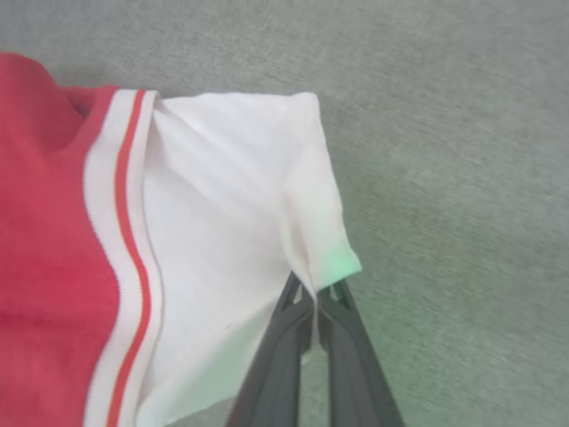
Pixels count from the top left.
**Where along the depth axis is the spot at pixel 556,261, counting from the camera?
[1] 0.137 metres
[2] 0.030 metres
[3] 0.014 metres
[4] 0.064 metres**
1

**I'm trying to tell which is farther from the camera, the spot at pixel 421,26 or the spot at pixel 499,292.
[1] the spot at pixel 499,292
[2] the spot at pixel 421,26**
2

**The spot at pixel 198,54 or the spot at pixel 460,379: which one is farther away from the camera?
[1] the spot at pixel 460,379
[2] the spot at pixel 198,54**
2

**Measure the spot at pixel 198,54 to the spot at pixel 421,26, straight line.
[1] 0.092 metres
[2] 0.188 metres
[3] 0.269 metres
[4] 0.131 metres**
4

**Compute the depth of the spot at pixel 266,79 in camera coordinates.
[1] 0.168 metres
[2] 0.288 metres
[3] 0.098 metres**
1

